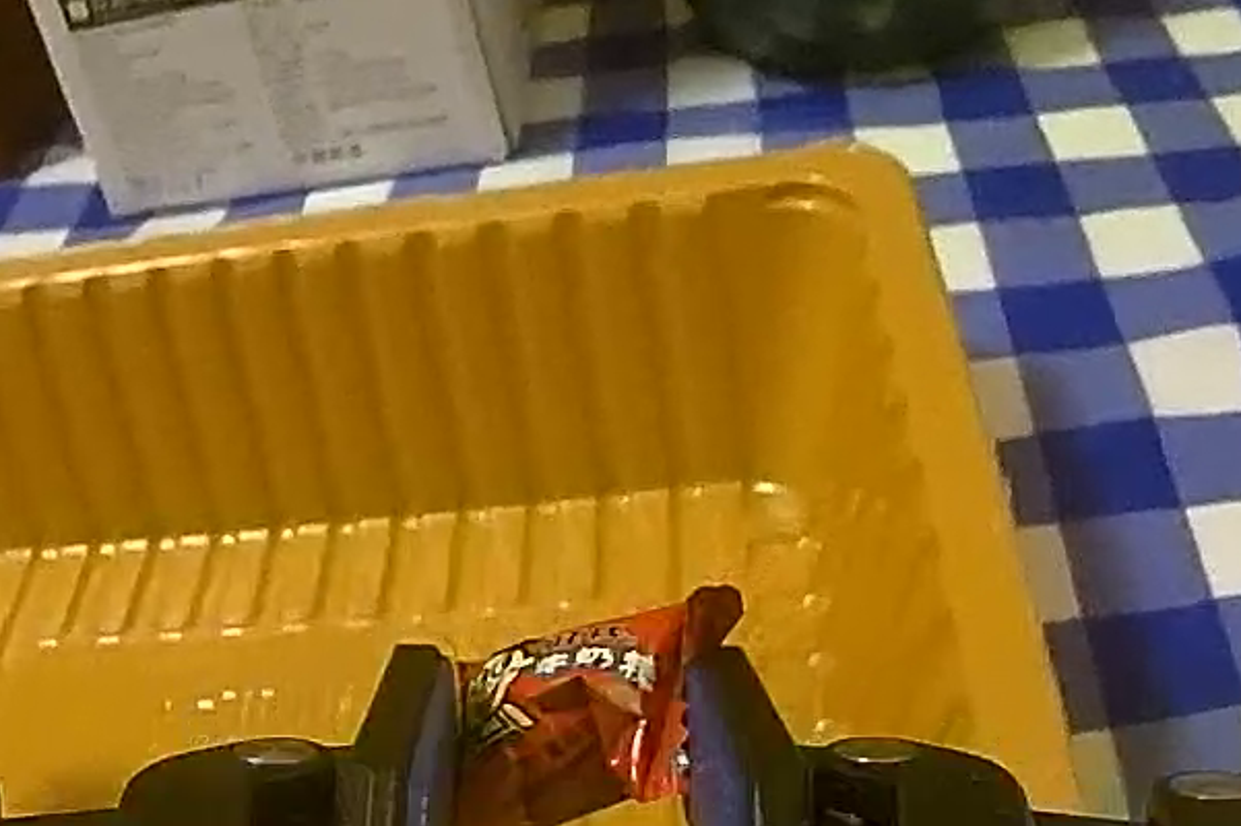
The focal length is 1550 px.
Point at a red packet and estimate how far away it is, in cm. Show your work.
Location: (564, 725)
Edge pixels: (565, 631), (618, 803)
Apparent size = √((618 − 565)² + (803 − 631)²) = 180 px
Real size ≈ 1.7 cm
Distance from the camera = focal length × real size / apparent size = 1550 × 1.7 / 180 = 14.6 cm
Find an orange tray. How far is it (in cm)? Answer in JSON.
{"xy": [139, 502], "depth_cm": 34.6}
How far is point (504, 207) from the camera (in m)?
0.316
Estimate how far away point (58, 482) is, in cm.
34.6
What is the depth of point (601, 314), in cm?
31.9
